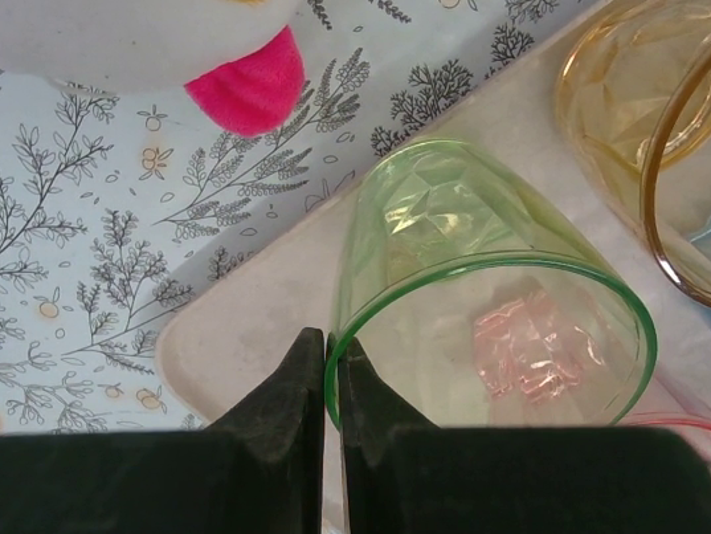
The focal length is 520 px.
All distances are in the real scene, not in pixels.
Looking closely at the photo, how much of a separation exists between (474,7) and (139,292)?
0.183m

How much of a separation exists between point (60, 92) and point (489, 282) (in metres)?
0.178

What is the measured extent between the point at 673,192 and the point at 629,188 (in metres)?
0.110

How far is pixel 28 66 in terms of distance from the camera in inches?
5.06

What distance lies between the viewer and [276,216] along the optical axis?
8.68 inches

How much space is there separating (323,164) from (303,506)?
16.0 cm

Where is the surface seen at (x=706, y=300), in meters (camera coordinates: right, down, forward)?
(0.087, 0.008, 0.132)

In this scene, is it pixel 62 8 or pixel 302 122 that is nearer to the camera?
pixel 62 8

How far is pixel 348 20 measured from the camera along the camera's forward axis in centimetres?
18.6

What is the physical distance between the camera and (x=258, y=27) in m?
0.134

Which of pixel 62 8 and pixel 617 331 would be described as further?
pixel 617 331

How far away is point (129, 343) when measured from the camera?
9.83 inches

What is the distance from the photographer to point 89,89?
0.194 metres

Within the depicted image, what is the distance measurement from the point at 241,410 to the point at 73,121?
16.7 cm

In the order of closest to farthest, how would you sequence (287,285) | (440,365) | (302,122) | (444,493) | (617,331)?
(444,493)
(617,331)
(440,365)
(302,122)
(287,285)

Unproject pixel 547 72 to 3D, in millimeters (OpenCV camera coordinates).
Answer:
(70, -71, 194)

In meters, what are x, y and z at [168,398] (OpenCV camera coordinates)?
(-0.099, 0.069, 0.266)

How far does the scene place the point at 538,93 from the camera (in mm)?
197

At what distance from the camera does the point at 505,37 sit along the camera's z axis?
19.1cm

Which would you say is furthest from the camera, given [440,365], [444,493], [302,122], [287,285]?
[287,285]

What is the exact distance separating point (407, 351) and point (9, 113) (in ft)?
0.587

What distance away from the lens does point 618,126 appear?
133 mm

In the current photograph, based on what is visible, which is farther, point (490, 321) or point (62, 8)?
point (490, 321)
